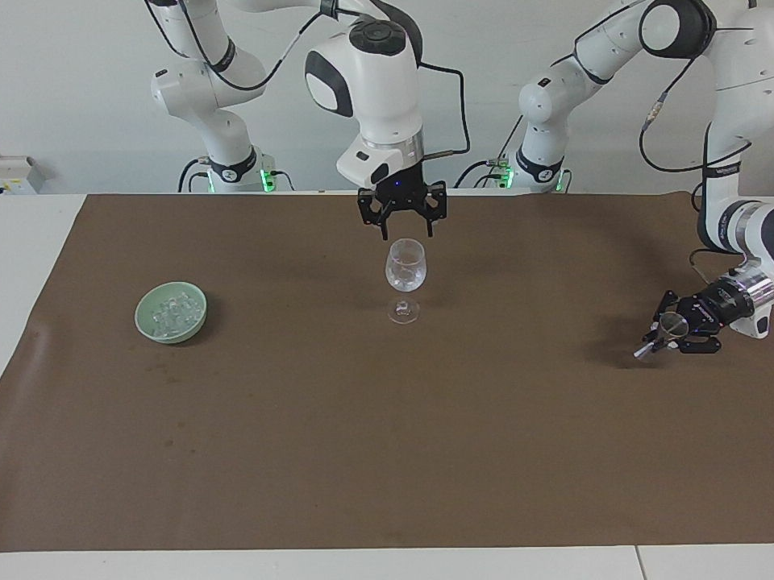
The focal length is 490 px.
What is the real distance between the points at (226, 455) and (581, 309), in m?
0.76
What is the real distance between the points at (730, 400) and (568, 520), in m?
0.41
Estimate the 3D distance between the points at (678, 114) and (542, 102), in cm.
107.2
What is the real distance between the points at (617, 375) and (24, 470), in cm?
108.2
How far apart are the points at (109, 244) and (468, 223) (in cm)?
83.9
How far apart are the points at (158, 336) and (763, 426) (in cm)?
115.7
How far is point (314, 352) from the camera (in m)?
0.99
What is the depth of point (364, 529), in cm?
79.8
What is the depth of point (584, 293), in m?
1.07
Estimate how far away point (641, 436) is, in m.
0.90
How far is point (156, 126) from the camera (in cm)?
176.6
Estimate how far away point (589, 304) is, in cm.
105.8
